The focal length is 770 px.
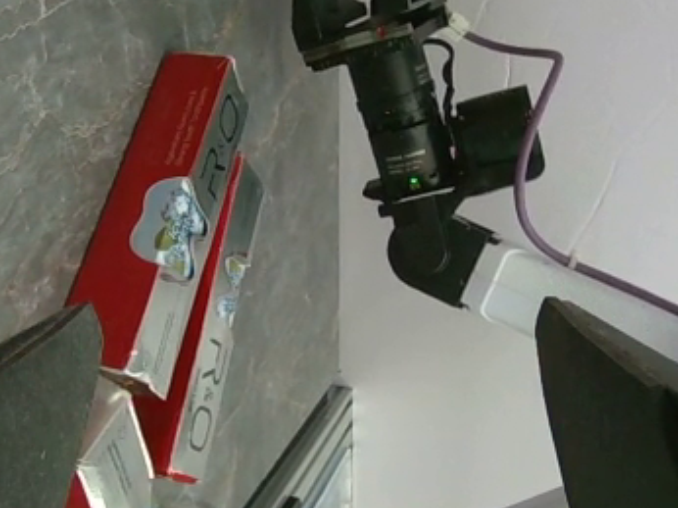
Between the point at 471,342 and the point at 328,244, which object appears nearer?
the point at 328,244

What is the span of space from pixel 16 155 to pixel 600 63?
585mm

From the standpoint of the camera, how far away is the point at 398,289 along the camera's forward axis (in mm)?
845

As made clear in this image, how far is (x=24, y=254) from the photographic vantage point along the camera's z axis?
0.335m

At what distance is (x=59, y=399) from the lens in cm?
12.7

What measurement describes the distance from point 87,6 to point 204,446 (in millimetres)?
241

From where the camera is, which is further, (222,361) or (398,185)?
(398,185)

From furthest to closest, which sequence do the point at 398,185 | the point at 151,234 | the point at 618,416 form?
the point at 398,185, the point at 151,234, the point at 618,416

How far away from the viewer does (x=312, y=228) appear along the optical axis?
0.726m

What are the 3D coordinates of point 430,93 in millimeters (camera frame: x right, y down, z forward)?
(64, -113, 536)

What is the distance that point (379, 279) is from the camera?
0.845 meters

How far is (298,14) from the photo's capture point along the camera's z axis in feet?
1.664

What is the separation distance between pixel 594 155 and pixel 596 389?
2.266ft

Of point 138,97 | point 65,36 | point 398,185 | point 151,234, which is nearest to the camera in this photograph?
point 65,36

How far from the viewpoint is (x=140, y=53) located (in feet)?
1.345

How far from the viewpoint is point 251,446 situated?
62.2 cm

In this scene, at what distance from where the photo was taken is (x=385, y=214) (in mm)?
546

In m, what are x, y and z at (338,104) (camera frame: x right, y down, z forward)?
(-0.001, -0.151, 0.774)

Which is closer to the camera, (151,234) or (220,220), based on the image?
(151,234)

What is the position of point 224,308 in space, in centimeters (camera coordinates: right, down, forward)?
(-6.7, 3.2, 45.0)

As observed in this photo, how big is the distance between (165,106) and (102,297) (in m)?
0.114

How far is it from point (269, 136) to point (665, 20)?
0.398m
